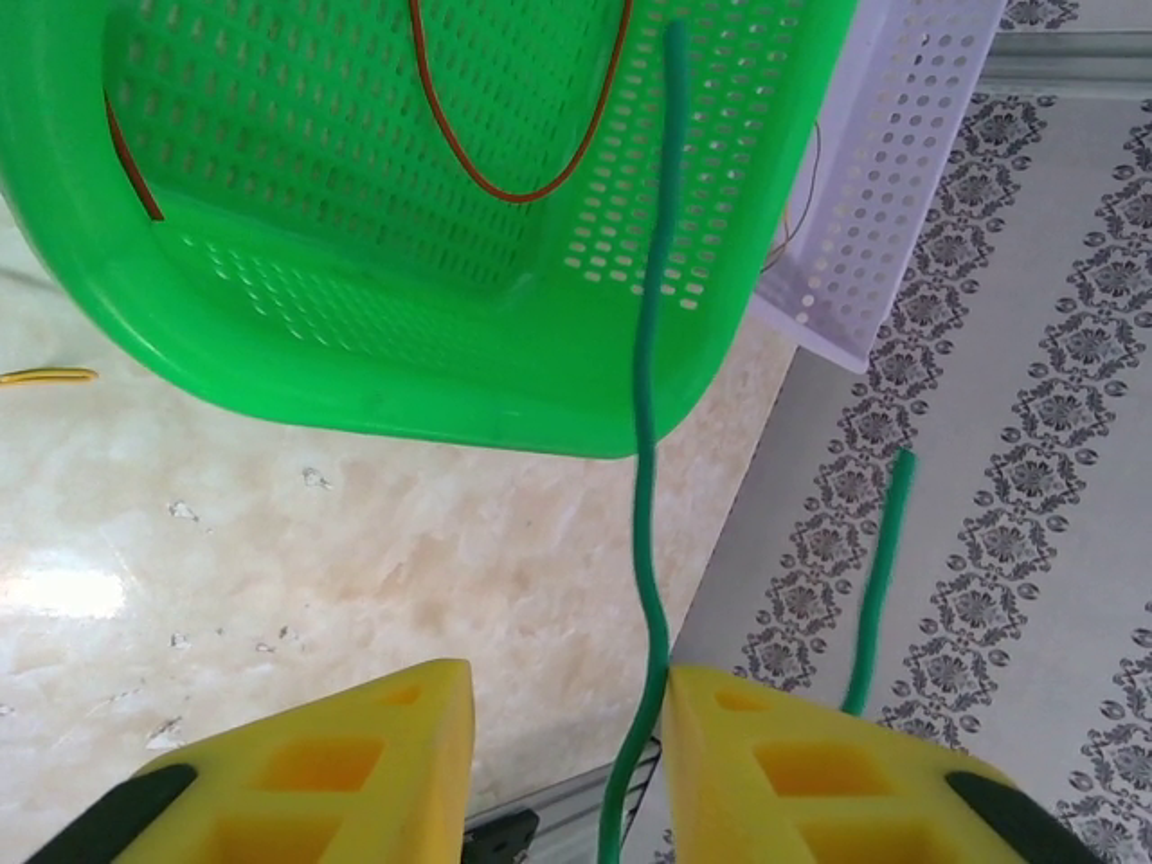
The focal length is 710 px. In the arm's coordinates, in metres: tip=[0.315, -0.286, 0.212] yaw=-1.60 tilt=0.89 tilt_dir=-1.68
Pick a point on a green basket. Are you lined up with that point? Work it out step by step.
Green basket: pixel (330, 278)
Spot straight below the gripper: (40, 343)
Offset right in the picture: about 0.086 m
Offset up in the picture: about 0.003 m
Picture right, in the arm's axes = (cos(yaw), sin(yaw)) = (cos(-1.60), sin(-1.60)) = (-0.029, -1.000)
Picture up, in the arm's axes = (-sin(yaw), cos(yaw)) = (1.000, -0.029)
Move = offset right * picture right + offset up * picture up = 0.086 * (-0.029, -1.000) + 0.003 * (1.000, -0.029) = (0.001, -0.086) m
Target = tip + move = (0.315, -0.286) + (0.001, -0.086) = (0.316, -0.372) m
Distance to move = sqrt(0.001^2 + (-0.086)^2) = 0.086 m
Lined up (within 0.02 m)? 0.086 >= 0.02, so no
